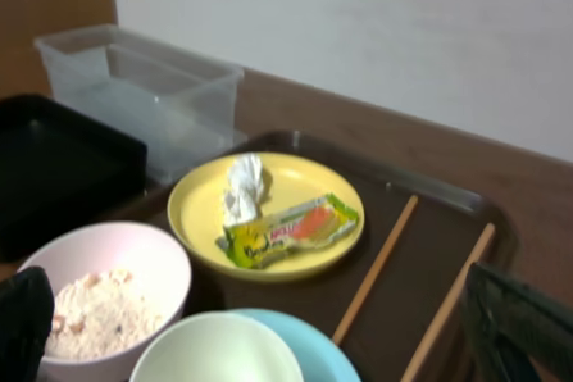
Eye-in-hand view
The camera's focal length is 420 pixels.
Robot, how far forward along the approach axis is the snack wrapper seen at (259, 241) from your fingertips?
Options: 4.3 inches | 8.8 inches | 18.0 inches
8.8 inches
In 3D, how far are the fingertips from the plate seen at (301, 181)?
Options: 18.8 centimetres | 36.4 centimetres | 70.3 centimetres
36.4 centimetres
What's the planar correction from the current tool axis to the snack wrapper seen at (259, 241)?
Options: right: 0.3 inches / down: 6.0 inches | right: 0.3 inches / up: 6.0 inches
right: 0.3 inches / down: 6.0 inches
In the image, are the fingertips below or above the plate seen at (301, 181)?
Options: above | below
below
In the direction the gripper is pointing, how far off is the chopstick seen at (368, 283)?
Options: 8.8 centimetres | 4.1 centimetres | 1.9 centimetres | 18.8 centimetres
18.8 centimetres
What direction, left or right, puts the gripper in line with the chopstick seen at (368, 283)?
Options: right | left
right
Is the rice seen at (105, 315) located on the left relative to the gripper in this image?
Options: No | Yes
Yes
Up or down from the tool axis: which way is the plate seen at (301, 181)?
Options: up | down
down
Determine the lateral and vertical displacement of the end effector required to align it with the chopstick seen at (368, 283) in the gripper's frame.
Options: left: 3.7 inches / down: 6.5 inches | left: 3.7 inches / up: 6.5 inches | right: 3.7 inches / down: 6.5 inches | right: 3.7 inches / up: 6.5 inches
right: 3.7 inches / down: 6.5 inches
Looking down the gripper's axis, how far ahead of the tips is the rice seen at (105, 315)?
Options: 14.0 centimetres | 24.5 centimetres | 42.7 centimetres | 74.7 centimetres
14.0 centimetres
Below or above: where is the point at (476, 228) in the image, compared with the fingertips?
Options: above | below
above
